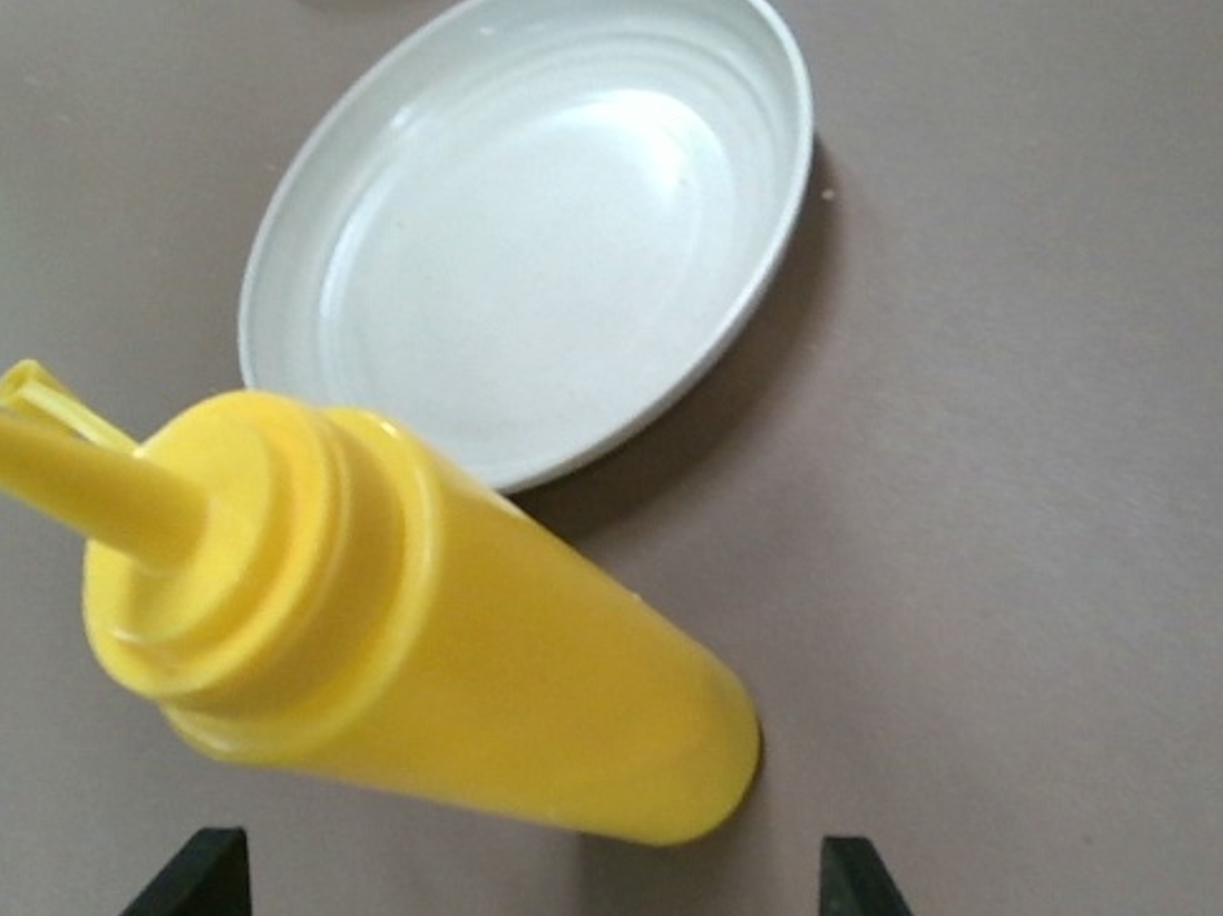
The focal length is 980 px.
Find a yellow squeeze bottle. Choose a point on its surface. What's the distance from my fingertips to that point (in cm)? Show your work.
Where the fingertips would meet: pixel (543, 856), depth ≈ 16.4 cm
Yellow squeeze bottle: pixel (335, 610), depth ≈ 10.5 cm
Forward = object depth - fingertip depth = 10.5 - 16.4 = -5.9 cm
Right of the fingertips ≈ -1.9 cm
Down from the fingertips ≈ -4.8 cm
Total distance = √(forward² + right² + down²) = √((-5.9)² + (-1.9)² + (-4.8)²) = 7.8 cm
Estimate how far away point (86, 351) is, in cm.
40.9
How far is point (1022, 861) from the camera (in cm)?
19.4
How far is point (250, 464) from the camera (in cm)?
10.8
